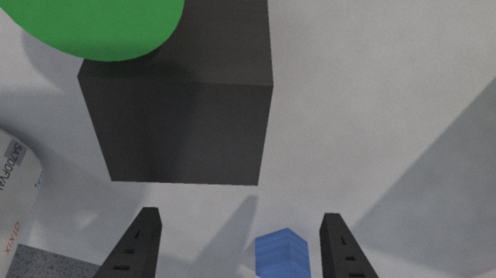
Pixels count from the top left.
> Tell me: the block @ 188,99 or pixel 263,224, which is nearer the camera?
the block @ 188,99
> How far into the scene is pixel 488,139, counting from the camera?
15.4 centimeters
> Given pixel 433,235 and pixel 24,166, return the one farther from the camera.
pixel 433,235
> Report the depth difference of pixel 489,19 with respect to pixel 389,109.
-2.8 centimeters
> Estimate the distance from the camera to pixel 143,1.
6.7 centimeters
